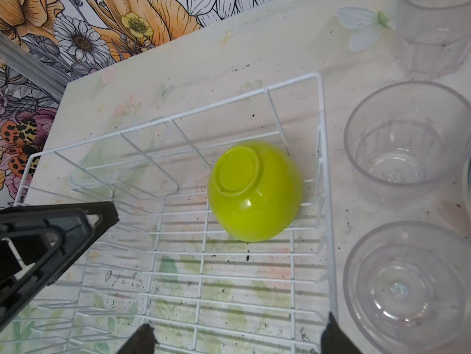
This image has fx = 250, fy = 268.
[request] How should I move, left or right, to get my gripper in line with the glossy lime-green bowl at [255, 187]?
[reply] Right.
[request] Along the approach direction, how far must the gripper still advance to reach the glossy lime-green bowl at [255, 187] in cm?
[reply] 15.5 cm.
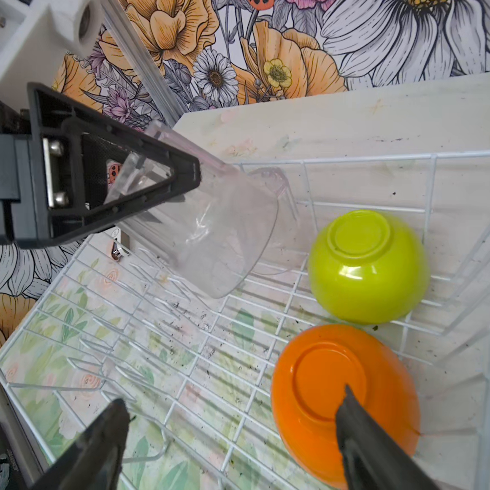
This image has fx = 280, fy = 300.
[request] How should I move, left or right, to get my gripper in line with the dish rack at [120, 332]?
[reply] Left.
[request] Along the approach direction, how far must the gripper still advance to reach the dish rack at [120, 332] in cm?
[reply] 27.5 cm.
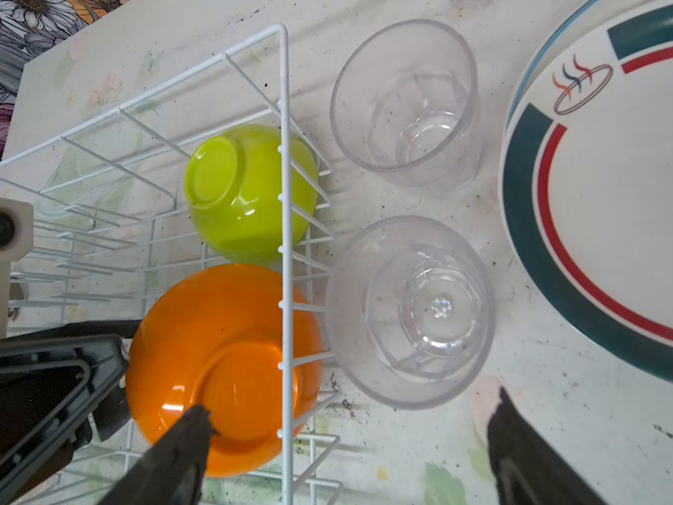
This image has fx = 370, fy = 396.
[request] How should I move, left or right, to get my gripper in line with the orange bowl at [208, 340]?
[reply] Left.
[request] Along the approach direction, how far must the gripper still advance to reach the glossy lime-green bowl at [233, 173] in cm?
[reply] 17.9 cm.
